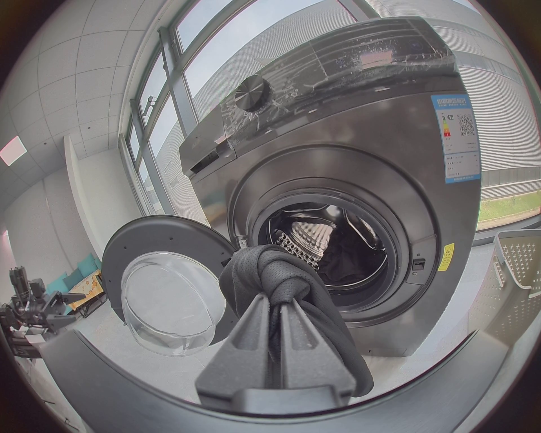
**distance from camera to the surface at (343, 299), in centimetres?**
Roughly 32.4 cm.

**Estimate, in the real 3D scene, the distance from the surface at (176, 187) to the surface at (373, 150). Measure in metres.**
That's roughly 2.350 m.

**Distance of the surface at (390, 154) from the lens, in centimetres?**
14.2 cm from the camera.

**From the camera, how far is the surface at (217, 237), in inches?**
It's about 13.8 in away.

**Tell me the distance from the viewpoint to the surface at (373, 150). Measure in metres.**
The camera is 0.151 m from the surface at (373, 150).

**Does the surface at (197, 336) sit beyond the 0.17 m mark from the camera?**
Yep.

